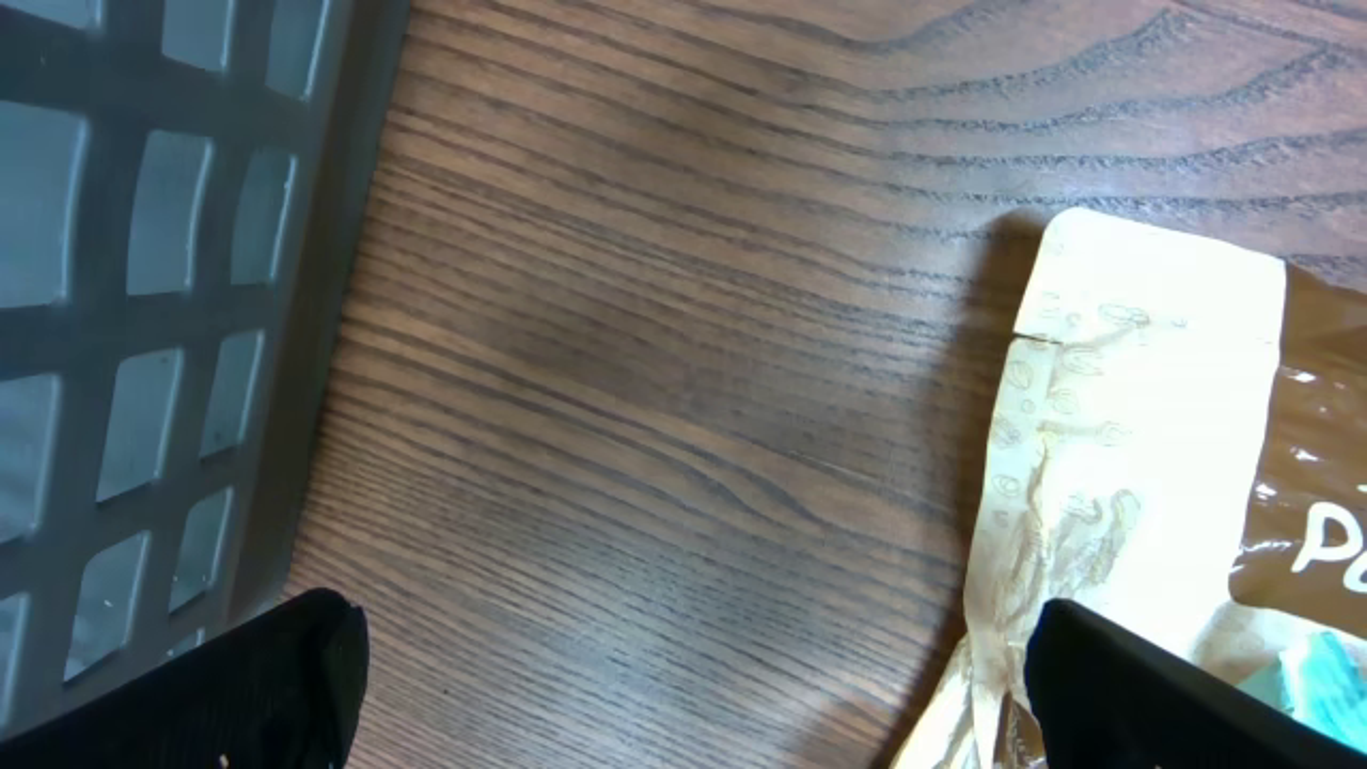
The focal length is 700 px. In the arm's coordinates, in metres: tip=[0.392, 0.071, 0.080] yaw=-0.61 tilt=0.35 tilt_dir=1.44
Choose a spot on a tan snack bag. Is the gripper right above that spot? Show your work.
Tan snack bag: pixel (1175, 505)
Spot straight below the gripper: (737, 471)
Gap right in the image: about 0.081 m
Gap up in the image: about 0.009 m (as if seen from straight overhead; perspective puts the point's pixel below the landing spot)
Image right, in the arm's axes = (cos(yaw), sin(yaw)) = (cos(-0.61), sin(-0.61)) = (0.820, -0.573)
Image up, in the arm's axes = (-sin(yaw), cos(yaw)) = (0.573, 0.820)
Move = gap right * image right + gap up * image up = 0.081 * (0.820, -0.573) + 0.009 * (0.573, 0.820) = (0.072, -0.039) m
Target = tip + move = (0.392, 0.071) + (0.072, -0.039) = (0.464, 0.032) m
Distance to move = sqrt(0.072^2 + (-0.039)^2) = 0.082 m
Lined up (within 0.02 m)? 0.082 >= 0.02, so no
